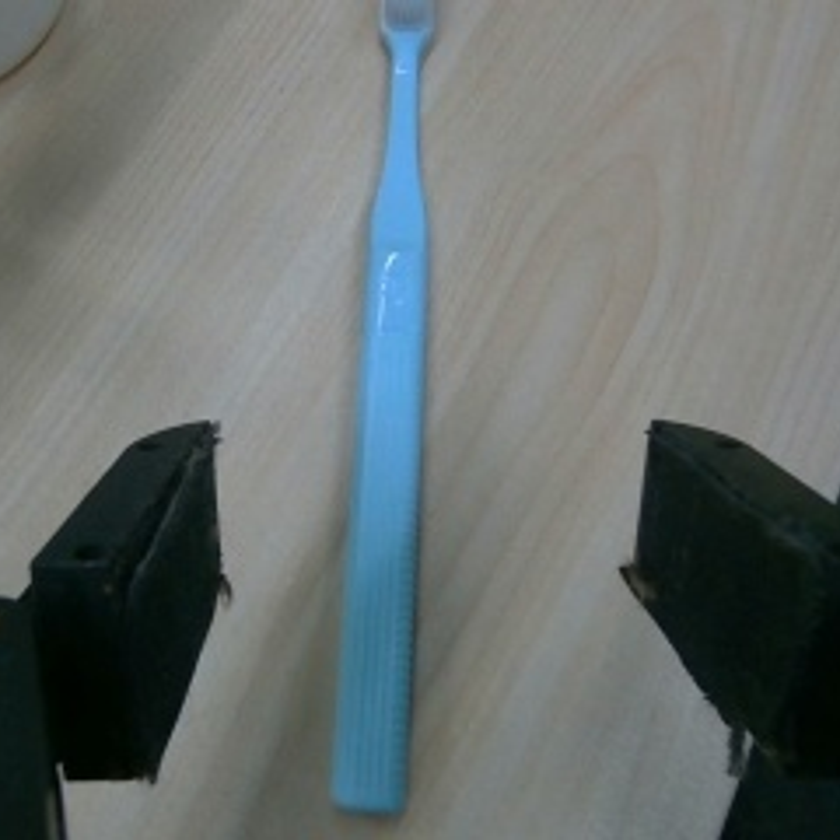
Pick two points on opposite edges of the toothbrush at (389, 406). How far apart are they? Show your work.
Real size ≈ 1.2 cm
Edge pixels: (359, 405), (422, 409)
Size in pixels = sqrt((422 - 359)^2 + (409 - 405)^2) = 63 px
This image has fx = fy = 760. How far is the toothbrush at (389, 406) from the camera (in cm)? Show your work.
Distance from the camera = focal length * real size / size in pixels = 760 * 1.2 / 63 = 14.5 cm
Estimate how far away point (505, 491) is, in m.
0.145
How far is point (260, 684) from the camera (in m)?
0.134
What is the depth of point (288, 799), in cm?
12.8
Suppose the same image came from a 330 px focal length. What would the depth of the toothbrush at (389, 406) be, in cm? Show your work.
Distance from the camera = focal length * real size / size in pixels = 330 * 1.2 / 63 = 6.3 cm
